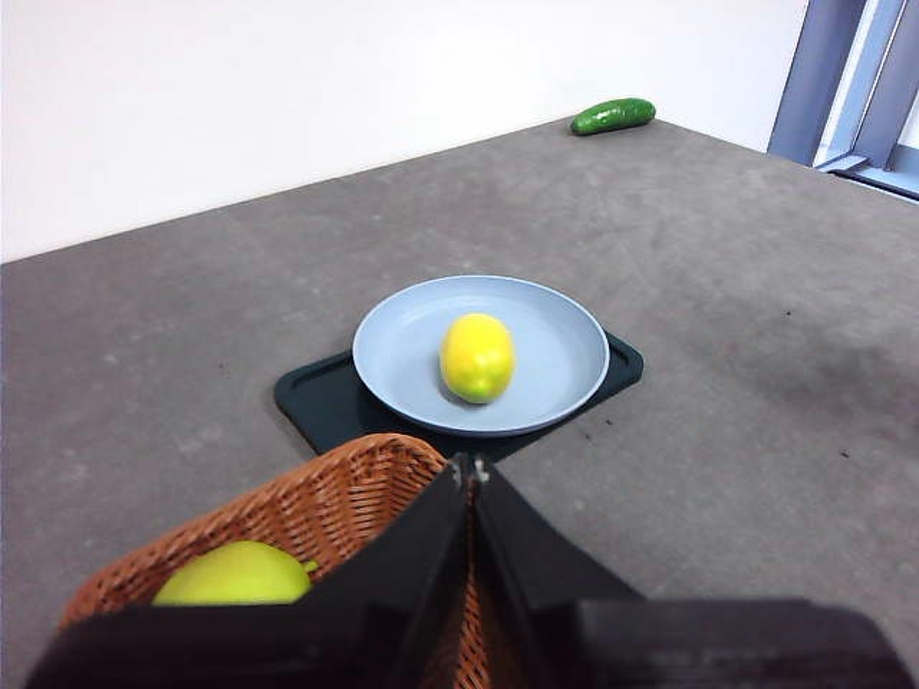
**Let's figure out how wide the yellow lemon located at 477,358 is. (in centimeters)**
5.5 centimeters

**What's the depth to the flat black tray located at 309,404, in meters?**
0.495 meters

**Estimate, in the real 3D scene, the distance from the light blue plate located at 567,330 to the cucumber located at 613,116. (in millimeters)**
603 millimeters

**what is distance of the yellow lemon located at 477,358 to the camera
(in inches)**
18.2 inches

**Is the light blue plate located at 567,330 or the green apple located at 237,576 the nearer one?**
the green apple

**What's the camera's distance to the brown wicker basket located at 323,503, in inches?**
14.5 inches

